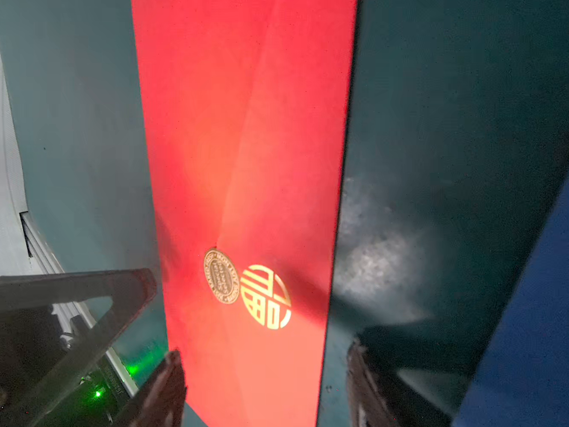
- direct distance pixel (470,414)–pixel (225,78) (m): 0.12
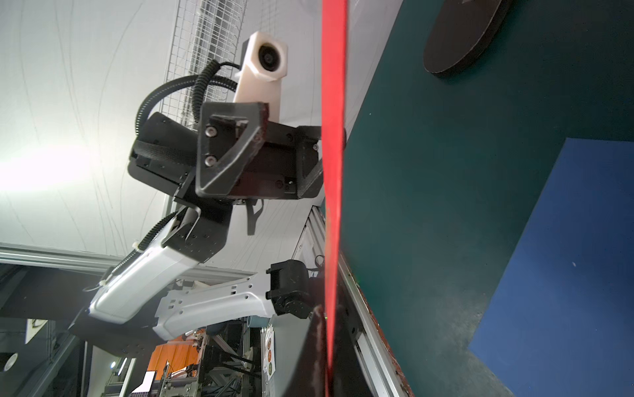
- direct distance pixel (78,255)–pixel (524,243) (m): 0.95
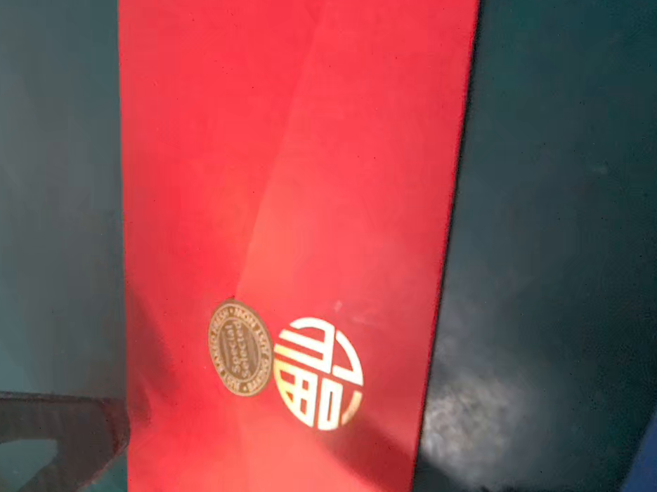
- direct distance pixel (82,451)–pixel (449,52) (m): 0.13
